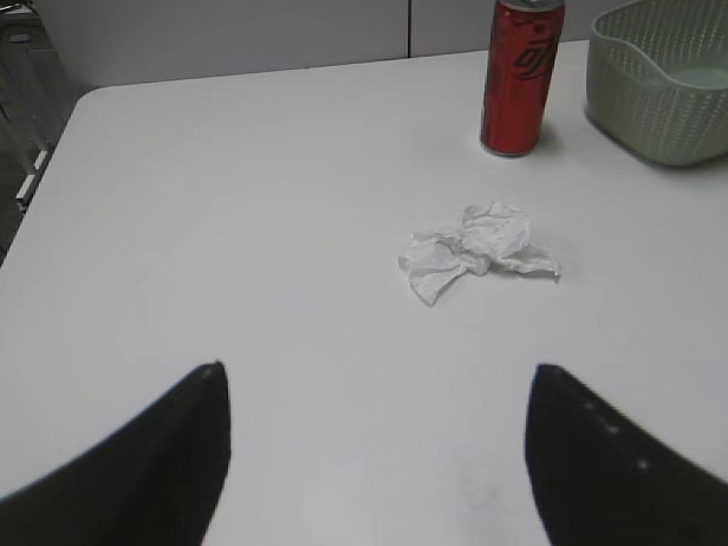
Operator: If I'm looking through this camera, how far away is point [522, 101]?
Robot: Roughly 49.6 centimetres.
Operator: Work out which of point [277, 157] and point [375, 275] is closer to the camera.
Robot: Point [375, 275], it seems.
Operator: Where along the depth axis is point [314, 58], counting from the camera?
Robot: Its depth is about 66.5 centimetres.
Operator: point [505, 15] further than 90 centimetres from cam
Reply YES or NO.
Robot: NO
Operator: what is distance of point [366, 333] to the camera
Robot: 41.5 centimetres, roughly.
